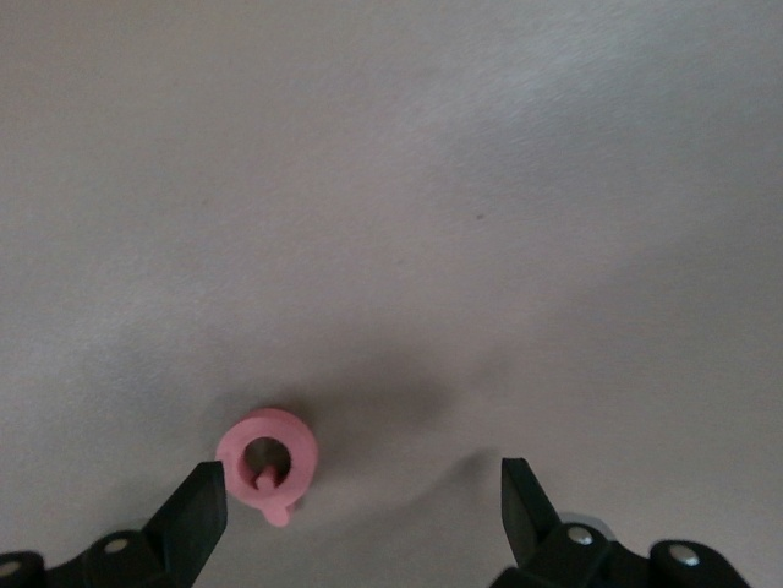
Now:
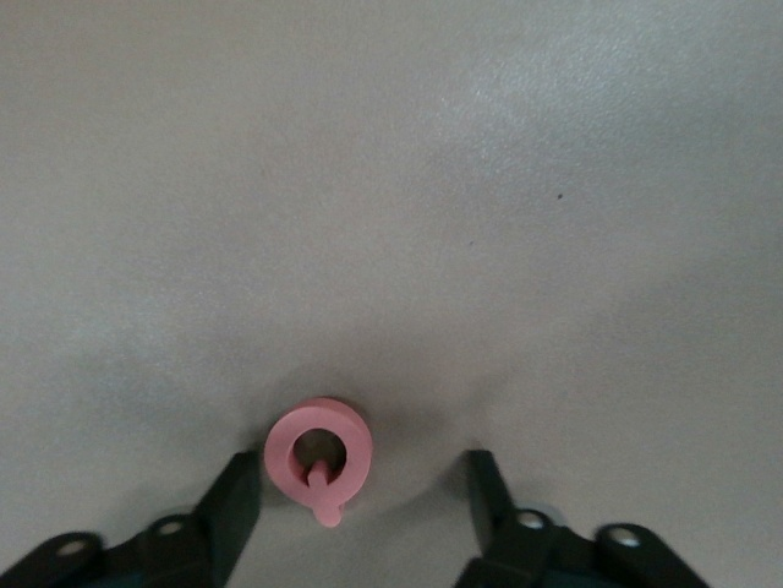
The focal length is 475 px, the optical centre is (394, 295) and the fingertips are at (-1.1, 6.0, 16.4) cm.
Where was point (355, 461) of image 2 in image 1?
[299, 466]
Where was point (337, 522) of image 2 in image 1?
[285, 522]
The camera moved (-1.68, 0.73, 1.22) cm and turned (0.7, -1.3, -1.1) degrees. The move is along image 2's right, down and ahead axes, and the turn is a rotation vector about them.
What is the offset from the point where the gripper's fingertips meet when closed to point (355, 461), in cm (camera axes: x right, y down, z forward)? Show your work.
In image 1: (299, 466)
Lens distortion: small
With the camera's turn undone = (299, 466) rotated by (-0.7, 1.3, 1.1) degrees = (306, 470)
Parallax in x = 306 - 355 = -49 px
Pixels from centre = 306 - 394 = -88 px
Depth = (focal length * move right - pixels from centre * move ahead) / parallax = (475 * (-1.68) - (-88) * 1.22) / (-49) = (-798 - (-107.36)) / (-49) = -690.64 / (-49) = 14.1 cm
Right of the camera = (x - centre x) * depth / focal length = (355 - 394) * 14.1 / 475 = -1.2 cm
Down from the camera = (y - centre y) * depth / focal length = (461 - 295) * 14.1 / 475 = 4.9 cm
Offset = (right, down, depth) - fingertips = (-1.2, 4.9, 14.1) - (-1.1, 6.0, 16.4) = (-0.1, -1.1, -2.3) cm
Between the fingers? maybe
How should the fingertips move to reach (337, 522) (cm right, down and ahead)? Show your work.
In image 1: (285, 522)
Lens distortion: small
With the camera's turn undone = (285, 522) rotated by (-0.7, 1.3, 1.1) degrees = (291, 526)
Parallax in x = 291 - 337 = -46 px
Pixels from centre = 291 - 394 = -103 px
Depth = (focal length * move right - pixels from centre * move ahead) / parallax = (475 * (-1.68) - (-103) * 1.22) / (-46) = (-798 - (-125.66)) / (-46) = -672.34 / (-46) = 14.6 cm
Right of the camera = (x - centre x) * depth / focal length = (337 - 394) * 14.6 / 475 = -1.8 cm
Down from the camera = (y - centre y) * depth / focal length = (522 - 295) * 14.6 / 475 = 7.0 cm
Offset = (right, down, depth) - fingertips = (-1.8, 7.0, 14.6) - (-1.1, 6.0, 16.4) = (-0.7, 1.0, -1.8) cm
Between the fingers? yes
